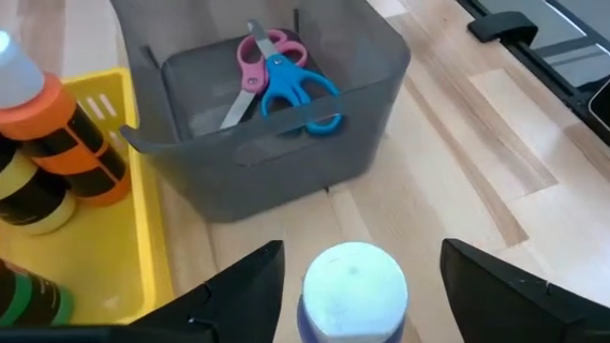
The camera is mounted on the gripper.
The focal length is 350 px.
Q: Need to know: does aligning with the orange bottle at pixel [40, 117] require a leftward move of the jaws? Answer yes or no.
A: yes
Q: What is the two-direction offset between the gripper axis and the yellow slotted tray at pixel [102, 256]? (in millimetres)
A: left 144 mm; down 44 mm
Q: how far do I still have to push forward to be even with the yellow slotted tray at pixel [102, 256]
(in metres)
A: 0.076 m
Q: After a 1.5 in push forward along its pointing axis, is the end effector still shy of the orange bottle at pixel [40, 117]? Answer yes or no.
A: yes
